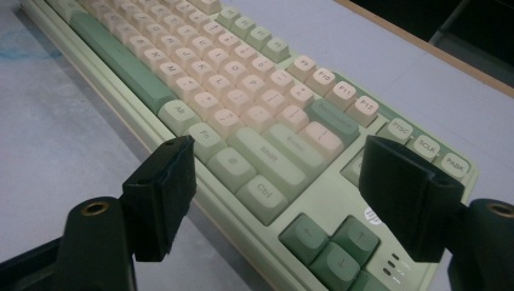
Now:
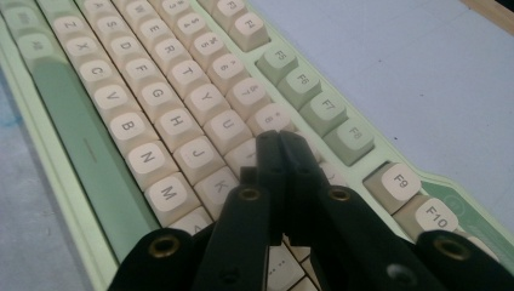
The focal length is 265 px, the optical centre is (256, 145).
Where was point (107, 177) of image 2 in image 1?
[131, 62]
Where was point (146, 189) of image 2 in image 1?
[157, 67]
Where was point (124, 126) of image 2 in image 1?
[138, 41]
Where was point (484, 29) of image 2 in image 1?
[363, 23]
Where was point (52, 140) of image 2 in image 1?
[89, 51]
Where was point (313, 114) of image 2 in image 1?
[252, 38]
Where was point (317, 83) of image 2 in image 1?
[253, 23]
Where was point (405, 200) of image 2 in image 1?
[307, 70]
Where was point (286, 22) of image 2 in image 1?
hidden
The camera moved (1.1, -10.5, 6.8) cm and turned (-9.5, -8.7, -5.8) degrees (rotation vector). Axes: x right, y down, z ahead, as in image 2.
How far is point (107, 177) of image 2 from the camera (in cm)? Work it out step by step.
In image 1: (131, 62)
Lens distortion: small
With the camera's turn undone = (131, 62) rotated by (9.5, 8.7, 5.8) degrees = (182, 6)
Parallax in y = 6 - 177 = -171 px
Pixels from centre = 6 - 145 = -139 px
Depth = (focal length * move down - pixels from centre * move ahead) / parallax = (265 * (-10.5) - (-139) * 6.8) / (-171) = (-2782.5 - (-945.2)) / (-171) = -1837.3 / (-171) = 10.7 cm
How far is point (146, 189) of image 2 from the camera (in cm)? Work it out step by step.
In image 1: (157, 67)
Lens distortion: small
With the camera's turn undone = (157, 67) rotated by (9.5, 8.7, 5.8) degrees = (206, 13)
Parallax in y = 13 - 189 = -176 px
Pixels from centre = 13 - 145 = -132 px
Depth = (focal length * move down - pixels from centre * move ahead) / parallax = (265 * (-10.5) - (-132) * 6.8) / (-176) = (-2782.5 - (-897.6)) / (-176) = -1884.9 / (-176) = 10.7 cm
